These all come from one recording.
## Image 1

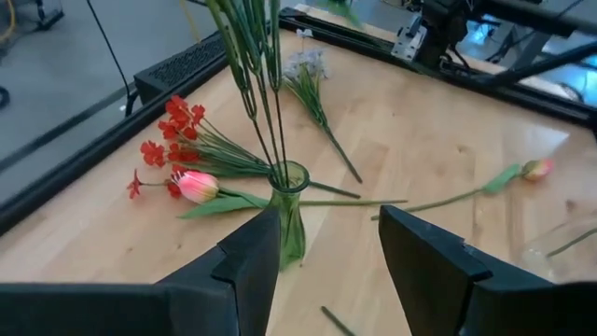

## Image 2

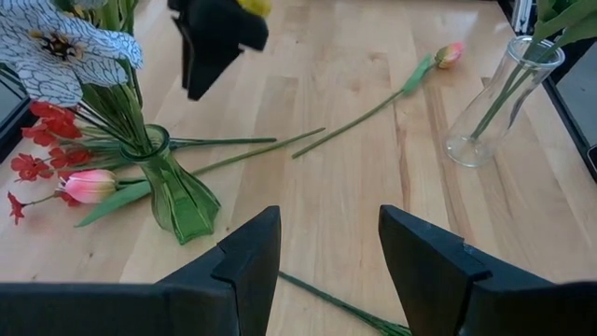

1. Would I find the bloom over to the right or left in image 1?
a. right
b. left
a.
